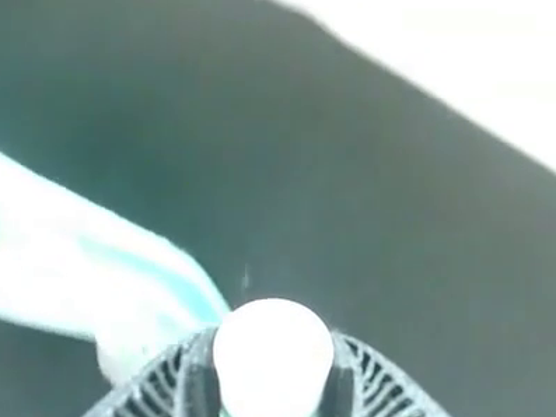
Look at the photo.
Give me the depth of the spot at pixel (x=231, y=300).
Looks like 380 millimetres.

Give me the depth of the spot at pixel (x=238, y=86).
Looks like 468 millimetres.

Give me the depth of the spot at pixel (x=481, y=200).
Looks like 435 millimetres.

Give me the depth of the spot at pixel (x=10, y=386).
Looks like 344 millimetres.

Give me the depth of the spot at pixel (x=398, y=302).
Looks like 389 millimetres.

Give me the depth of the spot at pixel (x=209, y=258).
Looks like 395 millimetres.

